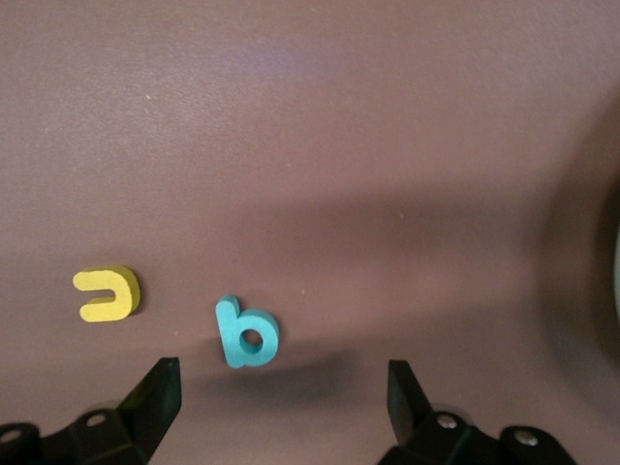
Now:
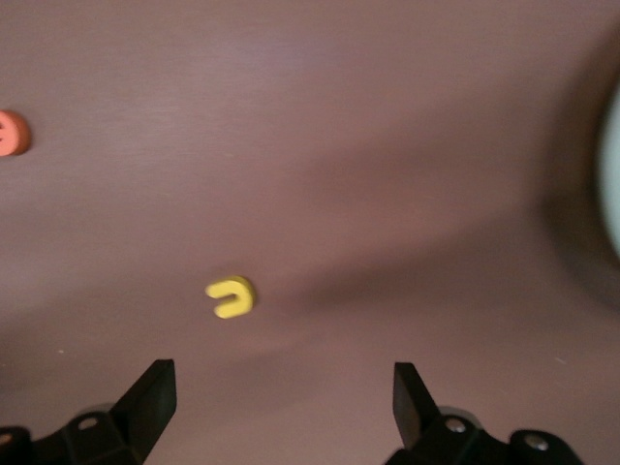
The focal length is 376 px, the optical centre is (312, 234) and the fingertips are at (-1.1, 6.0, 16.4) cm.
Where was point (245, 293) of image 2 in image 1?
[128, 291]
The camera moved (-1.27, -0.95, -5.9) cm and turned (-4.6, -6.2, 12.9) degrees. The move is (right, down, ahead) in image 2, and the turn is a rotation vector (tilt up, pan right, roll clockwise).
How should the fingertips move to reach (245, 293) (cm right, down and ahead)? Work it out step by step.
Match in image 1: (128, 291)
Lens distortion: small
Corrected for the turn = (128, 291) rotated by (4.6, 6.2, -12.9) degrees = (191, 292)
Shift in x = 191 - 245 = -54 px
Pixels from centre = 191 - 312 = -121 px
Depth = (focal length · move right - pixels from centre · move ahead) / shift = (376 · (-1.27) - (-121) · (-5.9)) / (-54) = (-477.52 - 713.9) / (-54) = -1191.42 / (-54) = 22.1 cm
Right of the camera = (x - centre x) · depth / focal length = (245 - 312) · 22.1 / 376 = -3.9 cm
Down from the camera = (y - centre y) · depth / focal length = (293 - 234) · 22.1 / 376 = 3.5 cm
Offset = (right, down, depth) - fingertips = (-3.9, 3.5, 22.1) - (-1.1, 6.0, 16.4) = (-2.8, -2.5, 5.7) cm
Between the fingers? no
